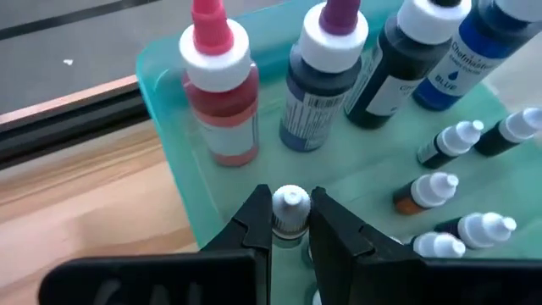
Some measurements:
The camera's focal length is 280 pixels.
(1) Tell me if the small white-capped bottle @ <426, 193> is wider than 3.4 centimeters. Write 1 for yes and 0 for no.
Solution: 0
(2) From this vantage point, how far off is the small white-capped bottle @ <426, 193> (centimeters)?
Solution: 14.7
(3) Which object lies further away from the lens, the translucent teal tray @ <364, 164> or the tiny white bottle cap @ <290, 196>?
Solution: translucent teal tray
